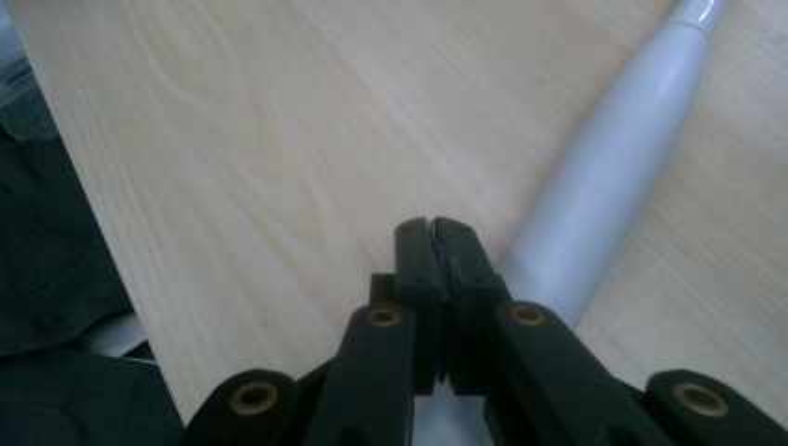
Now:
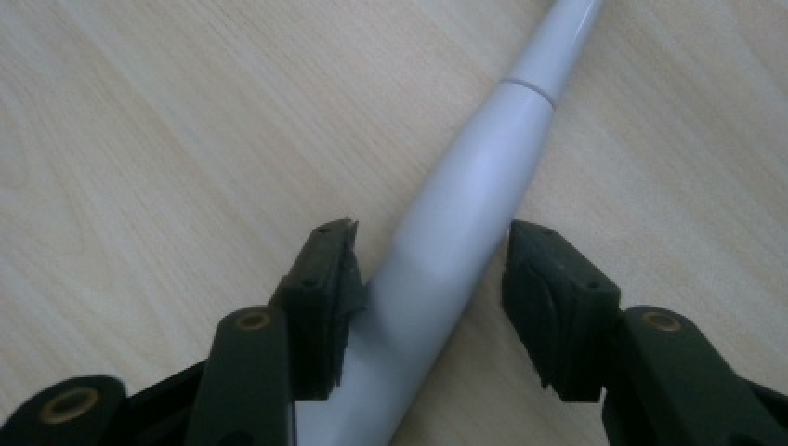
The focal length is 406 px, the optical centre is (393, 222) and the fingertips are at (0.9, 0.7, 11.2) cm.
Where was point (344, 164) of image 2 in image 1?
[500, 97]
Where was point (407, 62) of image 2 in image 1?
[554, 30]
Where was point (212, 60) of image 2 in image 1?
[393, 22]
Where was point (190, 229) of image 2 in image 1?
[358, 138]
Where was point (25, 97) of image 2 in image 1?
[238, 41]
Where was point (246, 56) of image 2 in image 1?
[421, 21]
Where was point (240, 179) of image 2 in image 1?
[408, 103]
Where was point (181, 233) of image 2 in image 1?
[350, 140]
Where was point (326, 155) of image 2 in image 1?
[484, 90]
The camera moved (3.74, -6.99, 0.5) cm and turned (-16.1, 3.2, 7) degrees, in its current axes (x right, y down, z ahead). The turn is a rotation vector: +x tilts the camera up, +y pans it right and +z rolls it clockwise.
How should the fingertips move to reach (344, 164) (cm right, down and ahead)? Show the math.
Same point in image 1: (500, 97)
Lens distortion: small
Without the rotation = (500, 97) rotated by (16.1, -3.2, -7) degrees = (464, -54)
Disparity in y = -54 − 164 = -218 px
Pixels from centre = -54 − 222 = -276 px
Depth = (focal length × move down − pixels from centre × move ahead) / disparity = (406 × (-6.99) − (-276) × 0.5) / (-218) = (-2837.94 − (-138)) / (-218) = -2699.94 / (-218) = 12.4 cm
Right of the camera = (x − centre x) × depth / focal length = (344 − 393) × 12.4 / 406 = -1.5 cm
Down from the camera = (y − centre y) × depth / focal length = (164 − 222) × 12.4 / 406 = -1.8 cm
From the fingertips = (right, down, depth) − fingertips = (-1.5, -1.8, 12.4) − (0.9, 0.7, 11.2) = (-2.4, -2.5, 1.2) cm
Between the fingers? no
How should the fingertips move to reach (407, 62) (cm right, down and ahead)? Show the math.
Same point in image 1: (554, 30)
Lens distortion: small
Without the rotation = (554, 30) rotated by (16.1, -3.2, -7) degrees = (522, -152)
Disparity in y = -152 − 62 = -214 px
Pixels from centre = -152 − 222 = -374 px
Depth = (focal length × move down − pixels from centre × move ahead) / disparity = (406 × (-6.99) − (-374) × 0.5) / (-214) = (-2837.94 − (-187)) / (-214) = -2650.94 / (-214) = 12.4 cm
Right of the camera = (x − centre x) × depth / focal length = (407 − 393) × 12.4 / 406 = 0.4 cm
Down from the camera = (y − centre y) × depth / focal length = (62 − 222) × 12.4 / 406 = -4.9 cm
From the fingertips = (right, down, depth) − fingertips = (0.4, -4.9, 12.4) − (0.9, 0.7, 11.2) = (-0.5, -5.6, 1.2) cm
Between the fingers? no
